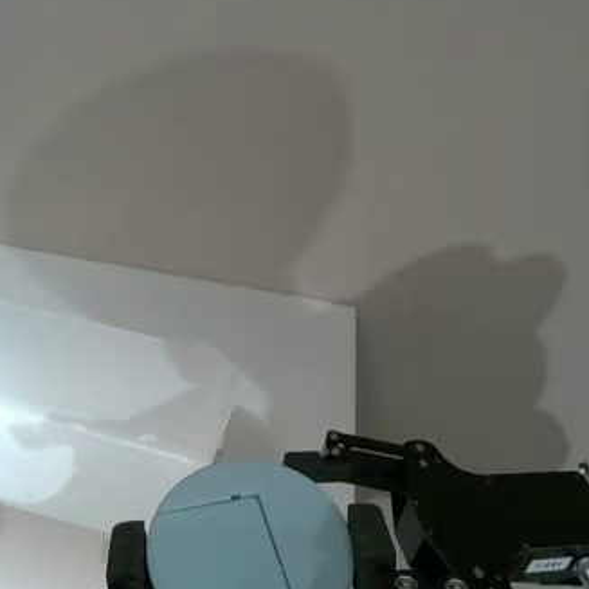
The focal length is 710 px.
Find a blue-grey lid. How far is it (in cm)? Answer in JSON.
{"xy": [249, 548], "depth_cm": 17.7}
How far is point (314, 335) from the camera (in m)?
0.804
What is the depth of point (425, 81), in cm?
70.3
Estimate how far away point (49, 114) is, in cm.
79.3
